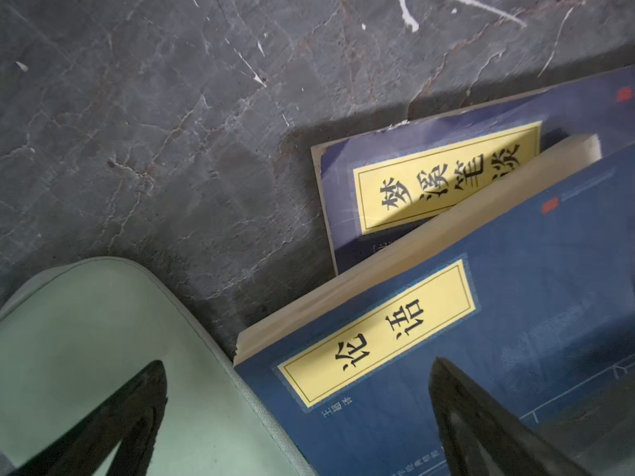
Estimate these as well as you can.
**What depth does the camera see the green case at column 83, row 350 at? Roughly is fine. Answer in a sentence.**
Relative to the camera, the green case at column 83, row 350 sits at a depth of 4 in.

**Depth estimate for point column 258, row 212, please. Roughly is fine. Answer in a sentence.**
Point column 258, row 212 appears at a camera distance of 5 in.

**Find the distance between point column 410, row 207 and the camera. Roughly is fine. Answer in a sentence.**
From where the picture was taken, point column 410, row 207 is about 5 in away.

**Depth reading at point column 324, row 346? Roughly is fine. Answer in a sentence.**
From where the picture was taken, point column 324, row 346 is about 5 in away.

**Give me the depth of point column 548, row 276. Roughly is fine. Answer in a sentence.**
Point column 548, row 276 lies at roughly 5 in from the camera.

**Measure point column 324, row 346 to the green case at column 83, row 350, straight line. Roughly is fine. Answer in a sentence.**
The green case at column 83, row 350 lies at a distance from point column 324, row 346 of about 4 in.

